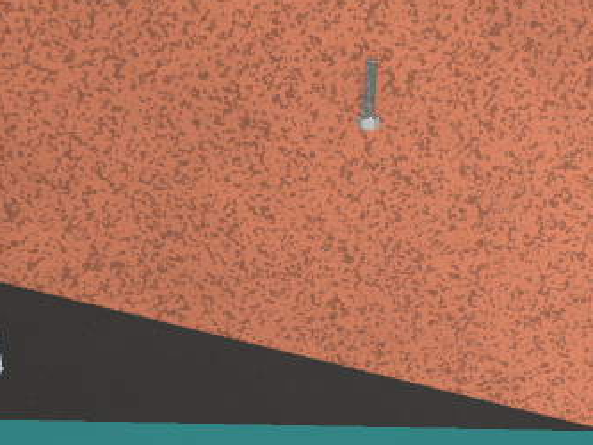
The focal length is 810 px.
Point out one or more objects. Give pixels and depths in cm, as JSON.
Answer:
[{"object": "bolt", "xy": [369, 98], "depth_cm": 38.3}]

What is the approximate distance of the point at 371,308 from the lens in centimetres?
44.0

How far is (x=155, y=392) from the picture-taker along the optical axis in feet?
4.601

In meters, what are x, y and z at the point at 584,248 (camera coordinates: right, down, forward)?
(0.152, 0.014, 0.417)

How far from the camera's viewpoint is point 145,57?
0.389 metres

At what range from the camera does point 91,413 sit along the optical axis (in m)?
1.428

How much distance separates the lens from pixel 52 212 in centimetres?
42.6

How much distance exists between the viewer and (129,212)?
424 mm

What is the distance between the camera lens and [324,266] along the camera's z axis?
1.412 ft

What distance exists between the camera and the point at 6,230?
0.432 meters
